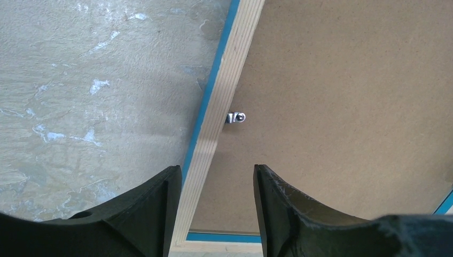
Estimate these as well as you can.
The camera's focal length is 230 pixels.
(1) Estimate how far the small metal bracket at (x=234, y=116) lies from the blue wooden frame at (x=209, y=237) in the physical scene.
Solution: The blue wooden frame at (x=209, y=237) and the small metal bracket at (x=234, y=116) are 12.1 cm apart.
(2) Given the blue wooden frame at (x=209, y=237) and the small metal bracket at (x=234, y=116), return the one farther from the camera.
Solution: Between the blue wooden frame at (x=209, y=237) and the small metal bracket at (x=234, y=116), the more distant from the lens is the blue wooden frame.
